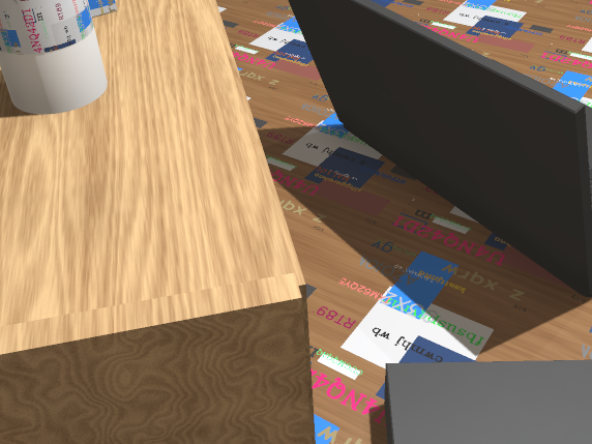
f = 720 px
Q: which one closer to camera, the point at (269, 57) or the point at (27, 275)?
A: the point at (27, 275)
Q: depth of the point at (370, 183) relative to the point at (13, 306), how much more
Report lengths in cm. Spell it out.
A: thirty-eight centimetres
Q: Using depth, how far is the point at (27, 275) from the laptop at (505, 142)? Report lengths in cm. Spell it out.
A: thirty-three centimetres
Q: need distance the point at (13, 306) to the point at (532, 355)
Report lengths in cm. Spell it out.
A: thirty-seven centimetres
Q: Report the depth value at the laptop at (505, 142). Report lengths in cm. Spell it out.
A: fifty centimetres
